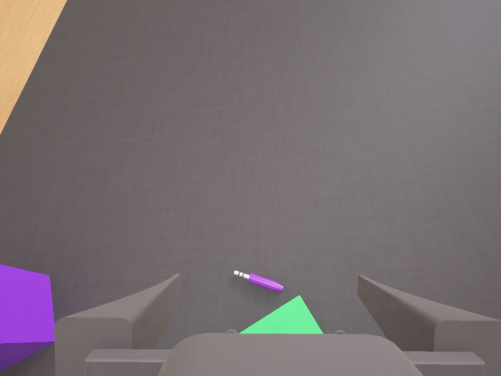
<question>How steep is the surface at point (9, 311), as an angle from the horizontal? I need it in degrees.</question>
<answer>90</answer>
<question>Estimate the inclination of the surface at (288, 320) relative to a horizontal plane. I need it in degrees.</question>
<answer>0</answer>
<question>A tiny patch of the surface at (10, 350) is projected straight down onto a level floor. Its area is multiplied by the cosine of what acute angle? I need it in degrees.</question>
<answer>90</answer>
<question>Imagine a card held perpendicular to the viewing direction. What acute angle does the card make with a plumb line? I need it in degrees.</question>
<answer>61</answer>
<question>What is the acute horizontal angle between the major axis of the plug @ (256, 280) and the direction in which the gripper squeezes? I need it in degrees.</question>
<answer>19</answer>
